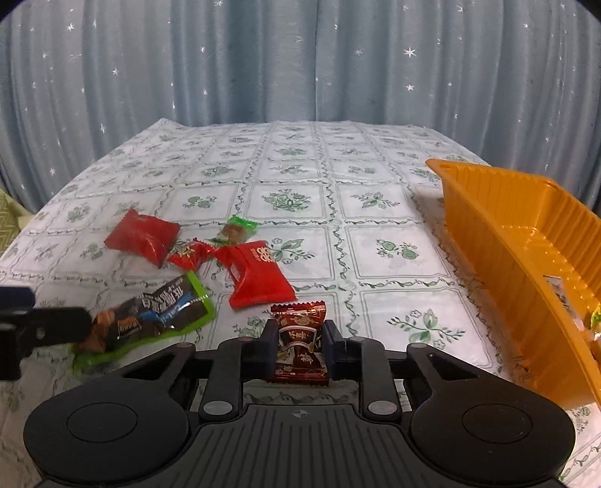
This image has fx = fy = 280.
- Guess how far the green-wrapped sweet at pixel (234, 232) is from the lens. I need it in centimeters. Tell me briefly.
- The camera is separated from the green-wrapped sweet at pixel (234, 232) by 24.1 centimeters.
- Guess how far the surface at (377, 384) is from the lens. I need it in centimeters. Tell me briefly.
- The camera is separated from the surface at (377, 384) by 6.6 centimeters.
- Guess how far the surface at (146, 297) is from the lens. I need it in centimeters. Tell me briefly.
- The camera is separated from the surface at (146, 297) by 16.9 centimeters.
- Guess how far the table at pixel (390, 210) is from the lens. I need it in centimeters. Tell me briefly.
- The camera is separated from the table at pixel (390, 210) by 28.9 centimeters.
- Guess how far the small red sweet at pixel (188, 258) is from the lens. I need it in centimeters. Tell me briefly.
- The camera is separated from the small red sweet at pixel (188, 258) by 20.8 centimeters.
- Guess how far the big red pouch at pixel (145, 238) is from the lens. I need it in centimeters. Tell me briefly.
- The camera is separated from the big red pouch at pixel (145, 238) by 22.1 centimeters.
